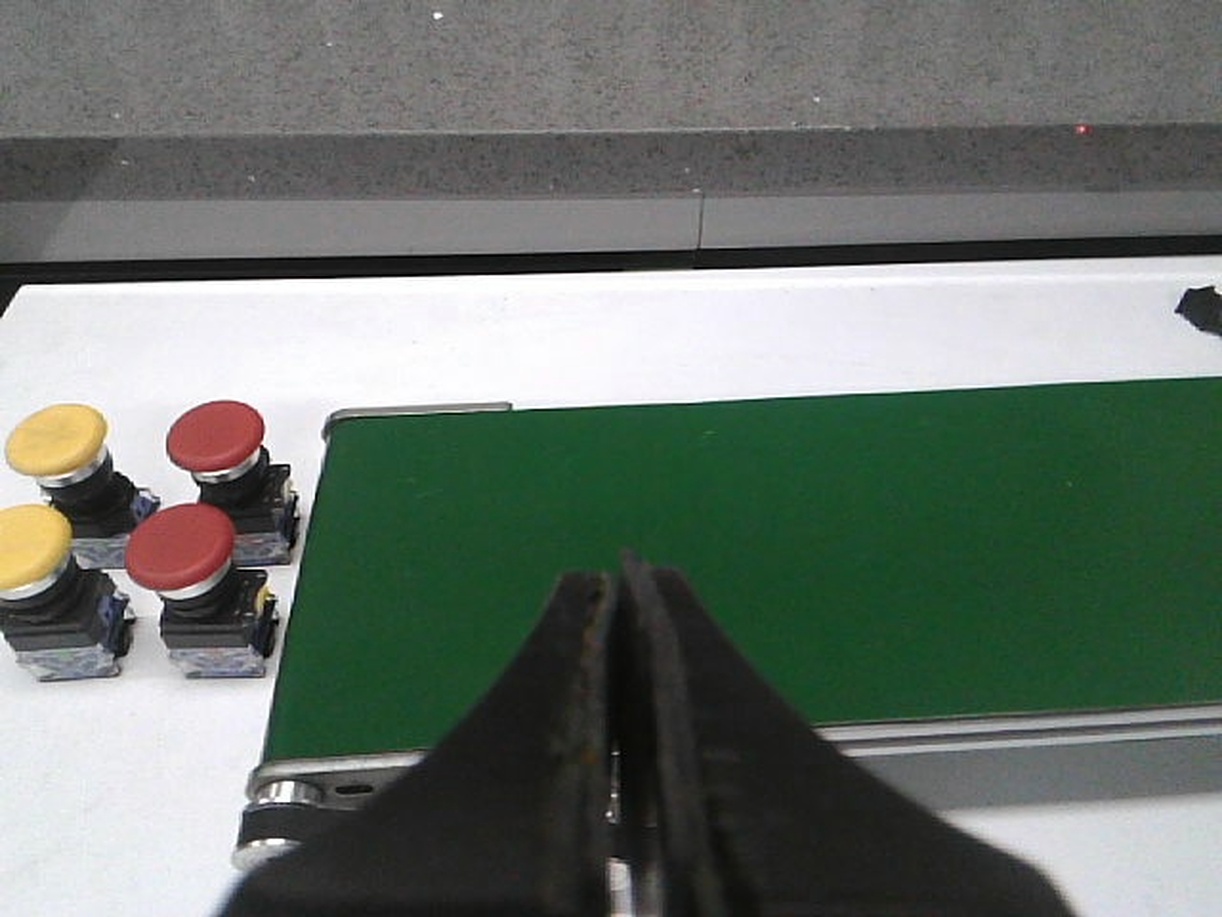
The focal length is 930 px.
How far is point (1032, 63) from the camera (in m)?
0.566
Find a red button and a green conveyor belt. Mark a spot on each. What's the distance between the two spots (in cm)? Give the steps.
Red button: at (218, 434), depth ≈ 37.9 cm
Green conveyor belt: at (995, 549), depth ≈ 34.7 cm
Difference across the image ≈ 30.2 cm
Depth difference = 37.9 − 34.7 = 3.2 cm
Distance = √(difference across the image² + depth difference²) = √(30.2² + 3.2²) = 30.4 cm
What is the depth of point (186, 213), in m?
0.545
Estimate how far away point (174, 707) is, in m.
0.374
